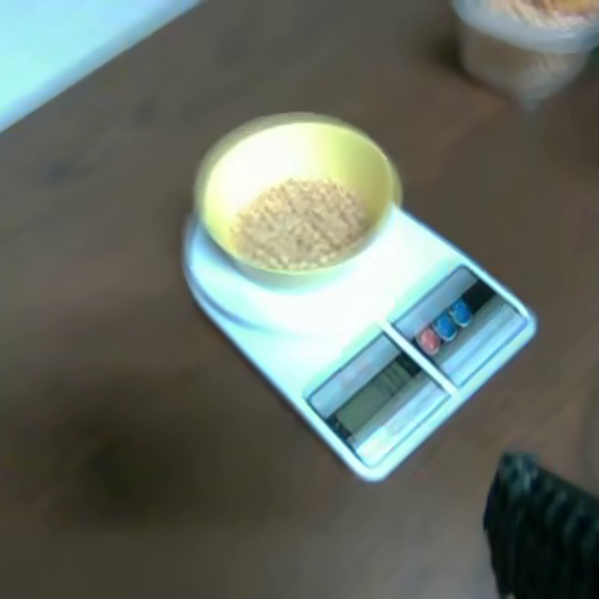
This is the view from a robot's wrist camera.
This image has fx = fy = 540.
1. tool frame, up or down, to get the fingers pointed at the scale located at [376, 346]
To aim directly at the scale located at [376, 346], the end effector must shift, in its own frame, down.
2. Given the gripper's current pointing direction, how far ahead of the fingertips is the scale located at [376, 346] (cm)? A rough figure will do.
Close to 22cm.
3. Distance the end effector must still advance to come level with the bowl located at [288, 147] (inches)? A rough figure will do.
Estimated 12in.
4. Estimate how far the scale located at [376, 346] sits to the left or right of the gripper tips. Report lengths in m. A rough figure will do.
0.09m right to line up with the scale located at [376, 346].
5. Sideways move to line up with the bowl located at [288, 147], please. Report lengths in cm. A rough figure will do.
For the bowl located at [288, 147]: 3cm right.
